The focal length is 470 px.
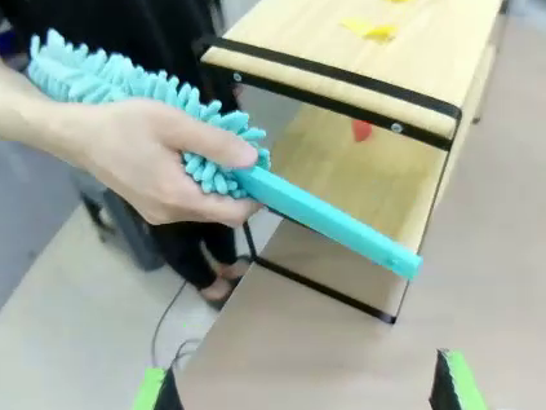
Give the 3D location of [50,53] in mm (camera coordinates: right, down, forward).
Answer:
(-203, -141, 383)

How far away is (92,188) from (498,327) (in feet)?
3.914

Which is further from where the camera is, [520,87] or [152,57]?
[520,87]

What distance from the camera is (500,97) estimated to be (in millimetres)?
780

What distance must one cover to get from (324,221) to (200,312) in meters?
1.312

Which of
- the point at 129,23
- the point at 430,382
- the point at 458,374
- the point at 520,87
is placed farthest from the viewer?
the point at 520,87

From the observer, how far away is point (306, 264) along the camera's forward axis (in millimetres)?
626

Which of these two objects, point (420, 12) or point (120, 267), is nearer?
point (420, 12)

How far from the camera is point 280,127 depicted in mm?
1963

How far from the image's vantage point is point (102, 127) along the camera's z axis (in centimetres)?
30.2

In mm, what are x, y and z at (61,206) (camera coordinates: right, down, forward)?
(-888, -2, 1837)

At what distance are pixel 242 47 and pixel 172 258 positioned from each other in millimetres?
955

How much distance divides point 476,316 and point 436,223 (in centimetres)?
14.8

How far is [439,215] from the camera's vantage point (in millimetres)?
651

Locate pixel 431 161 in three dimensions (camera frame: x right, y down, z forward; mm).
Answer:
(177, -50, 504)

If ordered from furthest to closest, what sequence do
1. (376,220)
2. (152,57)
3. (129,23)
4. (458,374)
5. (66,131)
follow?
(152,57)
(129,23)
(376,220)
(66,131)
(458,374)

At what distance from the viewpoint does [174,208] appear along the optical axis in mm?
306

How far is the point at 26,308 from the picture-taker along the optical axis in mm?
1582

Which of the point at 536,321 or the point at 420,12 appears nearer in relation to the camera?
the point at 420,12

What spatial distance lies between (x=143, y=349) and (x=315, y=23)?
1339mm

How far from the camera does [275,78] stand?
0.333 metres

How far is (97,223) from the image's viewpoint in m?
1.617

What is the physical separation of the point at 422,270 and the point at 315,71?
1.223 feet
